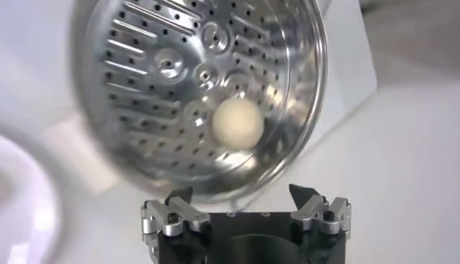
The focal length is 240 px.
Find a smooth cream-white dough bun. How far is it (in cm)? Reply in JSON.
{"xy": [237, 118], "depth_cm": 32.3}
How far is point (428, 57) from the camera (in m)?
0.755
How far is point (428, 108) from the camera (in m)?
0.571
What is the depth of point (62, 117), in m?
0.377
